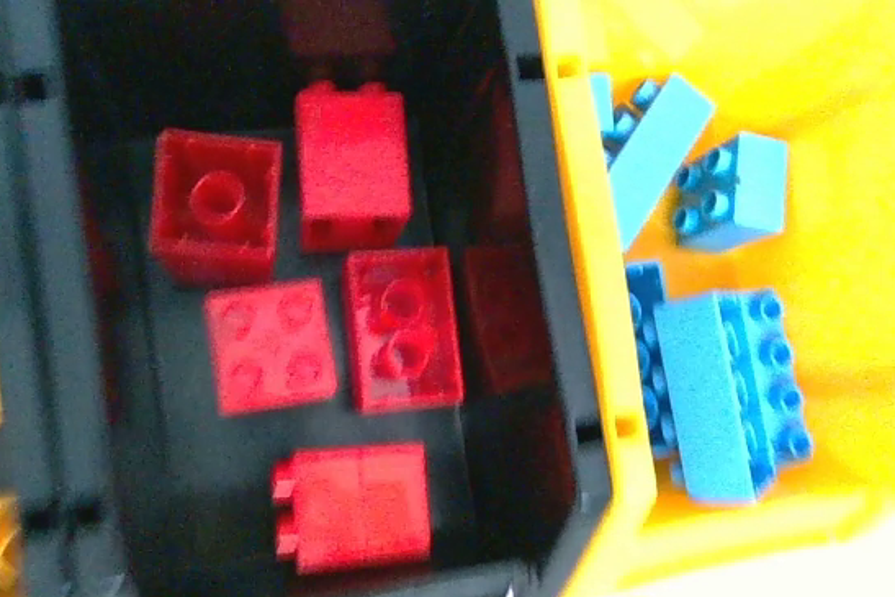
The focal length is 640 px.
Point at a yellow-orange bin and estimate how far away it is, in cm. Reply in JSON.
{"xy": [817, 74], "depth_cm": 20.2}
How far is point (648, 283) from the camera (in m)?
0.211
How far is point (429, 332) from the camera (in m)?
0.200
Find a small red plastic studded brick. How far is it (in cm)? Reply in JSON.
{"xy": [355, 499], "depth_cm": 18.1}
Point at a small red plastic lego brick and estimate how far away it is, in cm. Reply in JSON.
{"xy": [215, 211], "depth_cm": 17.7}
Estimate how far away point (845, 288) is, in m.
0.208
